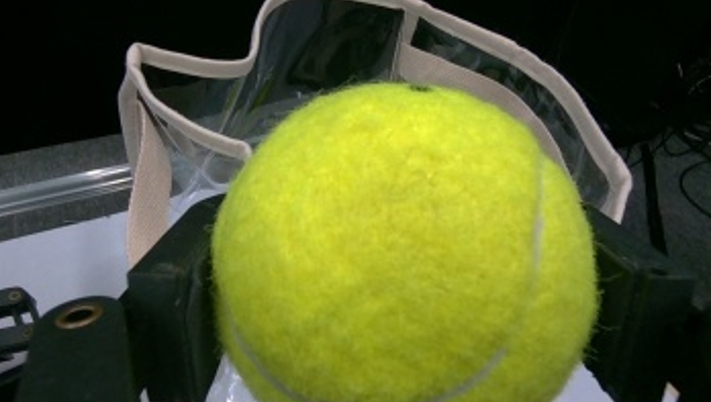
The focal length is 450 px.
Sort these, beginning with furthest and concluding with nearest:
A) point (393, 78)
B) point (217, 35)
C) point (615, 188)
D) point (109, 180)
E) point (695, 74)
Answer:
point (695, 74)
point (109, 180)
point (217, 35)
point (393, 78)
point (615, 188)

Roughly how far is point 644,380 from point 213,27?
114.7cm

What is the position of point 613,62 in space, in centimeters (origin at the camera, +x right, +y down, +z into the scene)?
(81.2, -43.7, 139.0)

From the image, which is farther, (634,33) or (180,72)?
(634,33)

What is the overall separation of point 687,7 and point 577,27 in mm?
279

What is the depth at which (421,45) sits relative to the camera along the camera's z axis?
30.3cm

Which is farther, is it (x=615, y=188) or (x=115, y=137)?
(x=115, y=137)

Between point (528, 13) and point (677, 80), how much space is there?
2.093ft

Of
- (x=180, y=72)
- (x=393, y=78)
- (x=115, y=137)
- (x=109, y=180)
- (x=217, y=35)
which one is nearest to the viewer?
(x=180, y=72)

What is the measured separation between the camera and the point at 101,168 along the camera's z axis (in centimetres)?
125.2

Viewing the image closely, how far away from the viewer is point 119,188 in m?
1.22

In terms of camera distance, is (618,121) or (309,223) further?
(618,121)

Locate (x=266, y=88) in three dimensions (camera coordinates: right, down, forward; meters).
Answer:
(-0.065, -0.083, 0.324)

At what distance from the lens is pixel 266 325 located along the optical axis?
0.206ft

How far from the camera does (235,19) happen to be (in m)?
1.06

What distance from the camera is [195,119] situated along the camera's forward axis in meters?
0.28

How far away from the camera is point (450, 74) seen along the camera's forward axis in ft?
1.00

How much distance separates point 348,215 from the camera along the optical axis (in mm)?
60

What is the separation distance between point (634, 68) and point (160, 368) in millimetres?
1664

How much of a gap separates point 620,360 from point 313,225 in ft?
0.19

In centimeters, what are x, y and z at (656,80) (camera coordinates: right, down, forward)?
(95.9, -38.4, 140.8)

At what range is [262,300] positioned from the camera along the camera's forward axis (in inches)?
2.48

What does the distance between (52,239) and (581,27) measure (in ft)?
4.70
